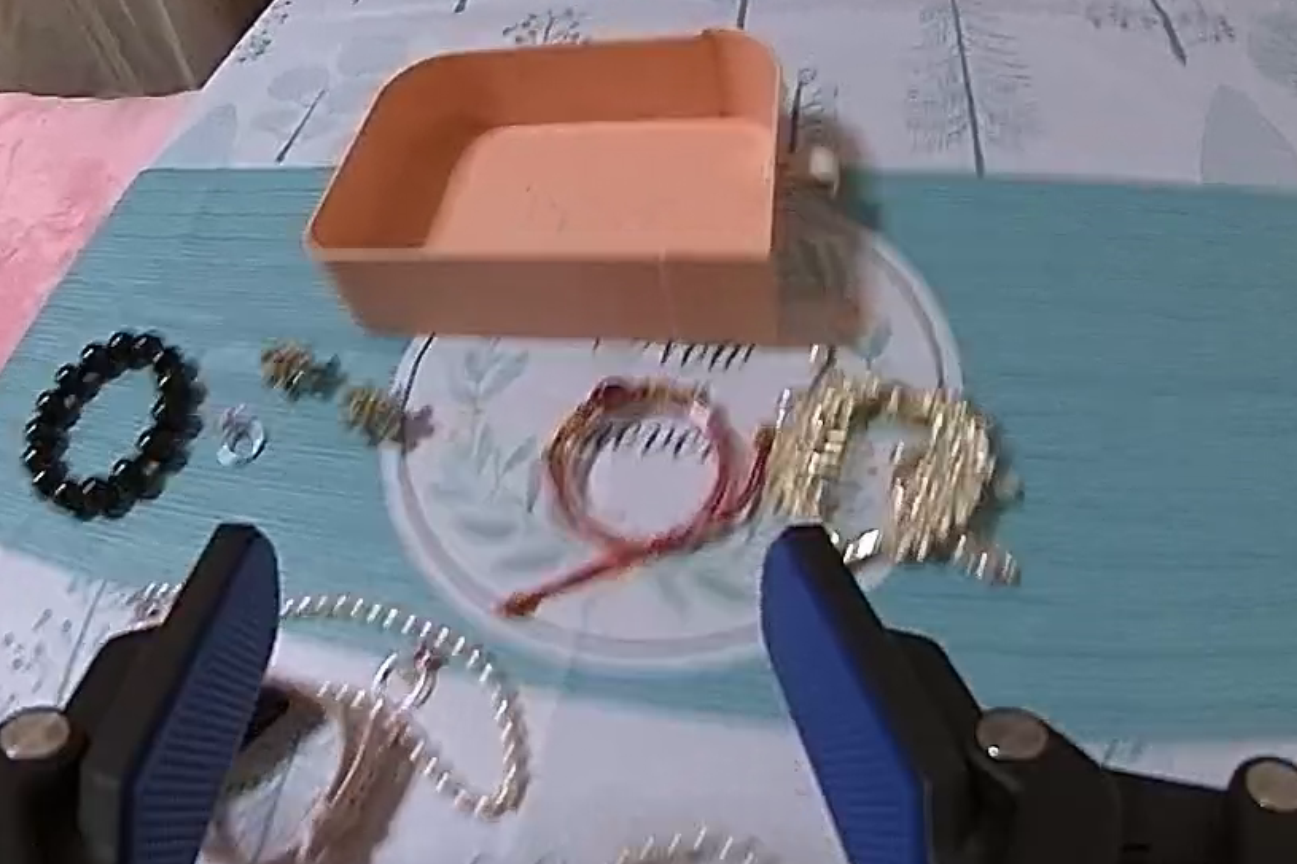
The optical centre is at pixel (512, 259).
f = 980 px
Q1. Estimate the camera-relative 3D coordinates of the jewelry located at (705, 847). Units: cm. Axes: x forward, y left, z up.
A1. (22.8, -5.0, -15.0)

